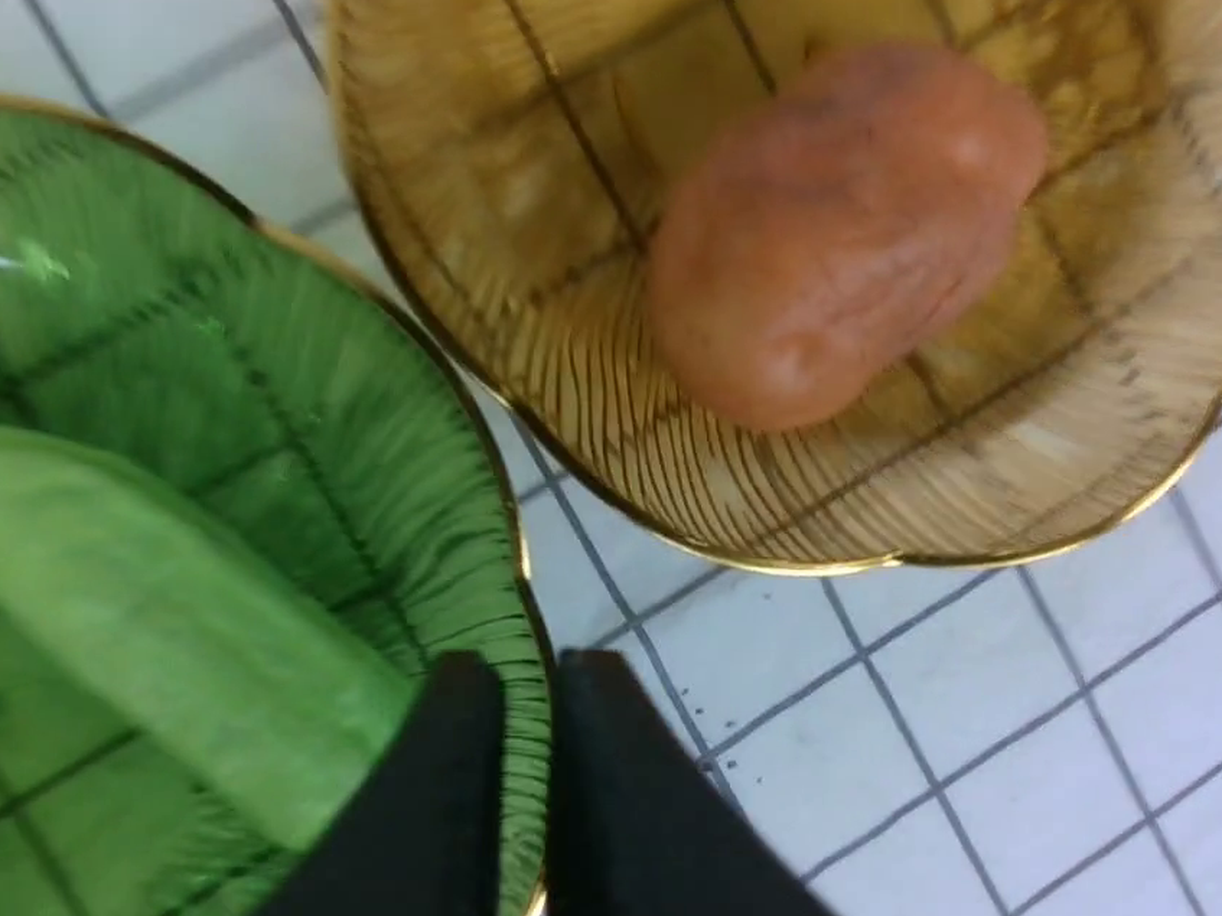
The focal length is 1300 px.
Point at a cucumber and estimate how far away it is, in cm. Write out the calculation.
Location: (117, 574)
Edge pixels: (72, 674), (207, 512)
Size in the image = √((207 − 72)² + (674 − 512)²) = 211 px
Physical size ≈ 4.1 cm
Distance from the camera = focal length × physical size / size in the image = 1300 × 4.1 / 211 = 25.3 cm
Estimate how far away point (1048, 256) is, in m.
0.352
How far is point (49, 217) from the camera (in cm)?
27.0
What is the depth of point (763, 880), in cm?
7.8
